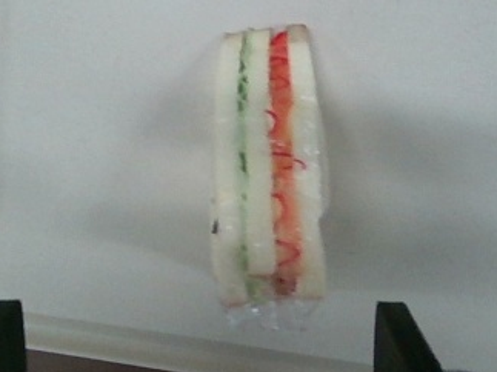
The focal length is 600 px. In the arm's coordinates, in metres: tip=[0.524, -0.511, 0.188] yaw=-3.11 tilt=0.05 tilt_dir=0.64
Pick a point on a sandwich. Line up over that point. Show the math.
Sandwich: pixel (274, 180)
Going straight down, the gripper lands at: (230, 187)
Offset right in the image ≈ 0.020 m
Offset up in the image ≈ 0.003 m
Image right, in the arm's axes = (cos(yaw), sin(yaw)) = (cos(-3.11), sin(-3.11)) = (-1.000, -0.032)
Image up, in the arm's axes = (-sin(yaw), cos(yaw)) = (0.032, -1.000)
Move = offset right * image right + offset up * image up = 0.020 * (-1.000, -0.032) + 0.003 * (0.032, -1.000) = (-0.020, -0.004) m
Goal = tip + move = (0.524, -0.511) + (-0.020, -0.004) = (0.504, -0.515) m
Distance to move = sqrt((-0.020)^2 + (-0.004)^2) = 0.02040 m
Lined up before moving (within 0.02 m)? 0.02040 >= 0.02, so no
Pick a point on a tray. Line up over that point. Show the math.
Tray: pixel (476, 112)
Going straight down, the gripper lands at: (230, 187)
Offset right in the image ≈ 0.134 m
Offset up in the image ≈ 0.019 m
Image right, in the arm's axes = (cos(yaw), sin(yaw)) = (cos(-3.11), sin(-3.11)) = (-1.000, -0.032)
Image up, in the arm's axes = (-sin(yaw), cos(yaw)) = (0.032, -1.000)
Move = offset right * image right + offset up * image up = 0.134 * (-1.000, -0.032) + 0.019 * (0.032, -1.000) = (-0.133, -0.023) m
Goal = tip + move = (0.524, -0.511) + (-0.133, -0.023) = (0.391, -0.534) m
Distance to move = sqrt((-0.133)^2 + (-0.023)^2) = 0.135 m
Lined up before moving (within 0.02 m)? 0.135 >= 0.02, so no
